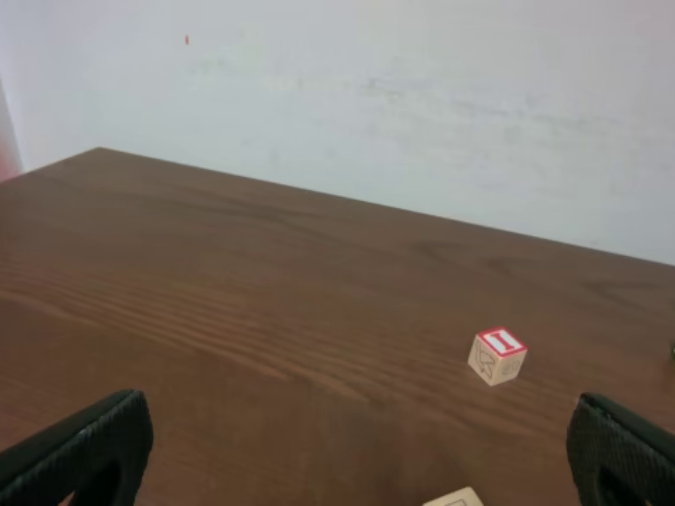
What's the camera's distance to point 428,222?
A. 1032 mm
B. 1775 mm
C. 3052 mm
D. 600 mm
D
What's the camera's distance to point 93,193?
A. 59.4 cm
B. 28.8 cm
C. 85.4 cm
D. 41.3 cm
A
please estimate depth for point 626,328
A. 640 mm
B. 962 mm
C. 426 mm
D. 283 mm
C
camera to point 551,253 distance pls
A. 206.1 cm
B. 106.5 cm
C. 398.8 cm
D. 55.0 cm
D
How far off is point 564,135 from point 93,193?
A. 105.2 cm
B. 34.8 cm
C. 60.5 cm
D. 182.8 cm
C
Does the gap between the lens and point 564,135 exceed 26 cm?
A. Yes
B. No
A
